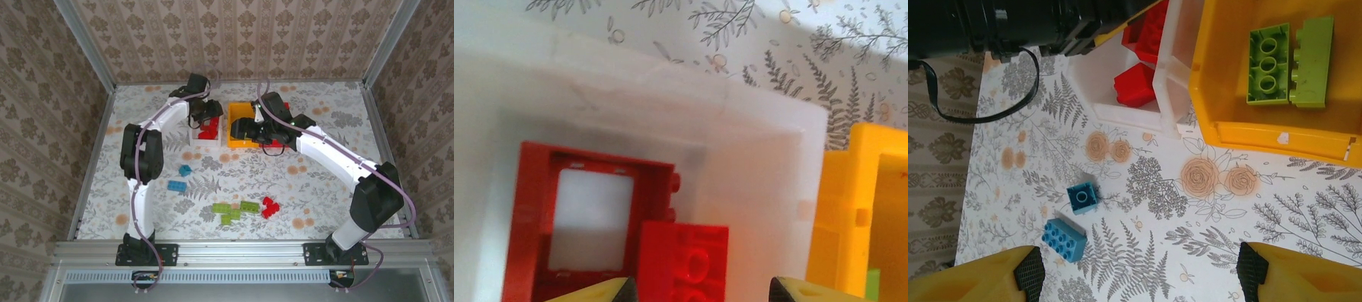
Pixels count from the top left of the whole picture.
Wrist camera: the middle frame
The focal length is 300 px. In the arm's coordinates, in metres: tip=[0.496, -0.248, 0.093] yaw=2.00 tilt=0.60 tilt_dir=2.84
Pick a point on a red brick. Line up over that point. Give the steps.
Red brick: at (688, 281)
Going straight down, the gripper lands at: (686, 277)
Error right in the image: about 0.000 m
Error up in the image: about -0.001 m
Image right, in the arm's axes = (cos(yaw), sin(yaw)) = (cos(2.00), sin(2.00)) = (-0.416, 0.909)
Image up, in the arm's axes = (-sin(yaw), cos(yaw)) = (-0.909, -0.416)
Move = error right * image right + error up * image up = 0.000 * (-0.416, 0.909) + (-0.001) * (-0.909, -0.416) = (0.001, 0.000) m
Target = tip + move = (0.496, -0.248) + (0.001, 0.000) = (0.497, -0.248) m
Length of the move = sqrt(0.001^2 + 0.000^2) = 0.001 m
Already lined up (within 0.02 m)? 0.001 < 0.02, so yes
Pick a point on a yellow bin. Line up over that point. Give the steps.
Yellow bin: at (847, 213)
Going straight down, the gripper lands at: (686, 277)
Error right in the image: about 0.054 m
Error up in the image: about 0.022 m
Image right, in the arm's axes = (cos(yaw), sin(yaw)) = (cos(2.00), sin(2.00)) = (-0.416, 0.909)
Image up, in the arm's axes = (-sin(yaw), cos(yaw)) = (-0.909, -0.416)
Move = error right * image right + error up * image up = 0.054 * (-0.416, 0.909) + 0.022 * (-0.909, -0.416) = (-0.042, 0.040) m
Target = tip + move = (0.496, -0.248) + (-0.042, 0.040) = (0.454, -0.208) m
Length of the move = sqrt((-0.042)^2 + 0.040^2) = 0.058 m
Already lined up (within 0.02 m)? 0.058 >= 0.02, so no
